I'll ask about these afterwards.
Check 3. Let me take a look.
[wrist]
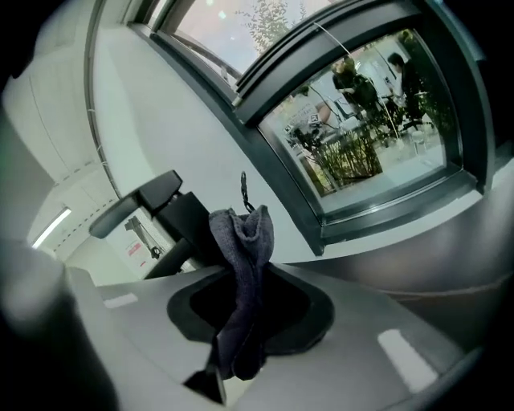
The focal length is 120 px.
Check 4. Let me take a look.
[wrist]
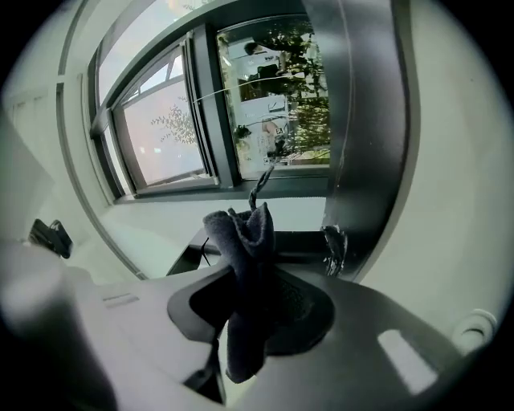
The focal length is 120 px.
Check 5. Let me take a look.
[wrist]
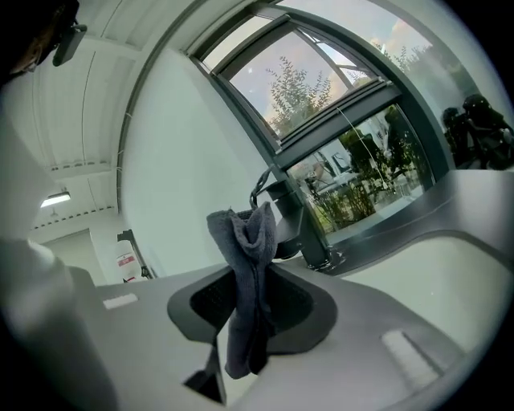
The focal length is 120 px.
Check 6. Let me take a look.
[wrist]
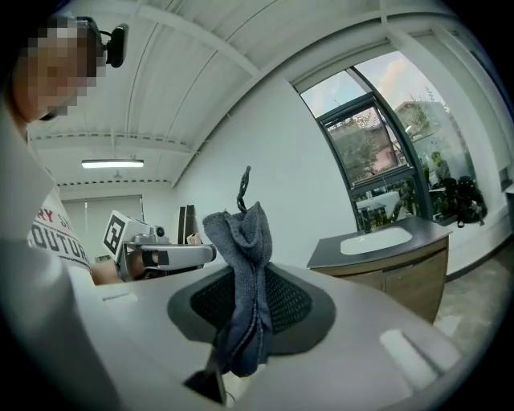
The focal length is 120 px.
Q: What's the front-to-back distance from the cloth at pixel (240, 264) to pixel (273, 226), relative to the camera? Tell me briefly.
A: Approximately 50.4 inches.
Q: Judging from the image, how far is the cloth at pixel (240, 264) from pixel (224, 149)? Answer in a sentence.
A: They're about 80.8 inches apart.
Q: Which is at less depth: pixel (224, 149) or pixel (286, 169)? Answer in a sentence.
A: The closer one is pixel (286, 169).
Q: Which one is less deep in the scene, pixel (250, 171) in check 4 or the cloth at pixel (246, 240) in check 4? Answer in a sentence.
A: That's the cloth at pixel (246, 240) in check 4.
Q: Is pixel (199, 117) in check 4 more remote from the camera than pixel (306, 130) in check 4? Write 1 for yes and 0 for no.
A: 0
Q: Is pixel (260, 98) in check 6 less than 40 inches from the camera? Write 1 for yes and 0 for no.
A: 0
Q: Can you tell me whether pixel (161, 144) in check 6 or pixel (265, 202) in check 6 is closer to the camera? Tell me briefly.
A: Closer: pixel (265, 202) in check 6
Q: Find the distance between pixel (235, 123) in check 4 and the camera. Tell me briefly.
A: Around 18.7 inches.
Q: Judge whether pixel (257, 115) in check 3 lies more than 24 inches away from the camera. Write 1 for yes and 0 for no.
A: 0
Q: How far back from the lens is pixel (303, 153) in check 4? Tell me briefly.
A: Estimated at 20.2 inches.
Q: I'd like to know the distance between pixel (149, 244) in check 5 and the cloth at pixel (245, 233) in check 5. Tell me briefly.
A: Looks like 65.6 inches.
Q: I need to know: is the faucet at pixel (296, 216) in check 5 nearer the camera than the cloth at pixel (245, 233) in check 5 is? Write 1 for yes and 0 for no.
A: 0
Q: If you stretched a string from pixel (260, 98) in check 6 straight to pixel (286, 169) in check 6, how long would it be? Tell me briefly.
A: 43.2 inches
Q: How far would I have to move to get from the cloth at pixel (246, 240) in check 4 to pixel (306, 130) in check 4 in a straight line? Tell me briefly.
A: About 21.6 inches, straight-line.
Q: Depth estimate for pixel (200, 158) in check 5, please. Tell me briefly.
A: 16.8 inches.
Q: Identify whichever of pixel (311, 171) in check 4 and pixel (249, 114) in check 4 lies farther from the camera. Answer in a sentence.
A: It's pixel (311, 171) in check 4.
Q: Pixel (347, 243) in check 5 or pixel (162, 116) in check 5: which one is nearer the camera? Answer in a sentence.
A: Pixel (347, 243) in check 5 is nearer.
